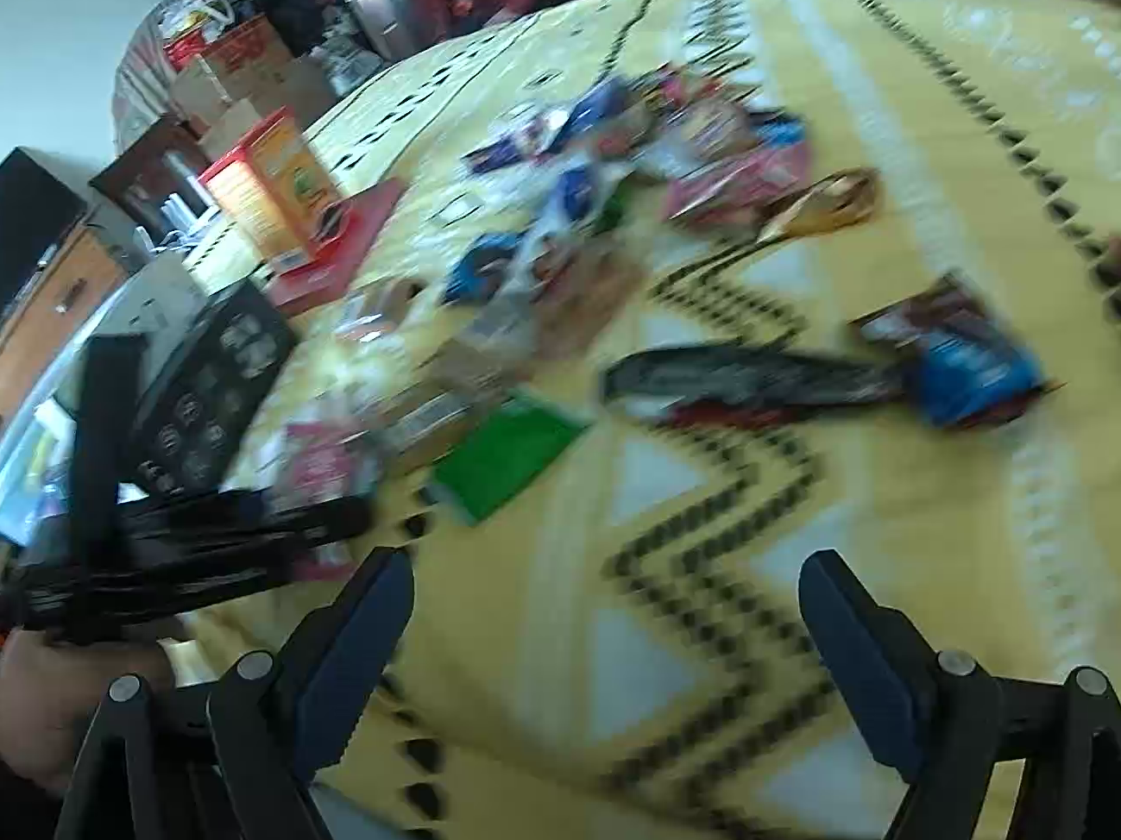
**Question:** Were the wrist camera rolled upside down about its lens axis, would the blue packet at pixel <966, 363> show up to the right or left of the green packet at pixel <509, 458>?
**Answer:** Left

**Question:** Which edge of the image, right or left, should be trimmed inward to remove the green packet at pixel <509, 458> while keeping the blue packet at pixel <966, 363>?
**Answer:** Left

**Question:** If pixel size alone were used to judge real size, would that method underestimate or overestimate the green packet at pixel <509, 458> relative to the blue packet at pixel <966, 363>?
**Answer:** Underestimate

